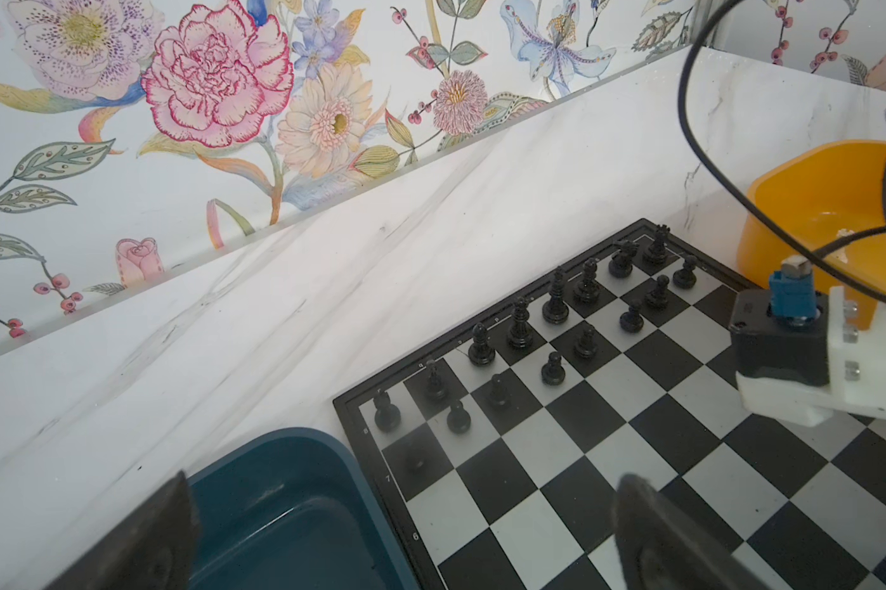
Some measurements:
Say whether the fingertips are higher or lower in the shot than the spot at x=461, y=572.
Higher.
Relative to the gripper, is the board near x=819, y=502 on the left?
Nope.
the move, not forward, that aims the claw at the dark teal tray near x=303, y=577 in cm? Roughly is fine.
Left: 6 cm, then down: 18 cm.
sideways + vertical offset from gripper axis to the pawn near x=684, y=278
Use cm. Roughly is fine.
Right: 22 cm, then down: 8 cm.
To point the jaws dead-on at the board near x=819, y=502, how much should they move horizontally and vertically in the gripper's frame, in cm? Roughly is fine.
Right: 22 cm, then down: 12 cm.
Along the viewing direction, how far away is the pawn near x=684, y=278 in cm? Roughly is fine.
34 cm.
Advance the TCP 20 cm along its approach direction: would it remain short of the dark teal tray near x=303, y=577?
Nope.
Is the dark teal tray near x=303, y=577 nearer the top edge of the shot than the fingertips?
Nope.
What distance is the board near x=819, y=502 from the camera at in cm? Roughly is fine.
23 cm.
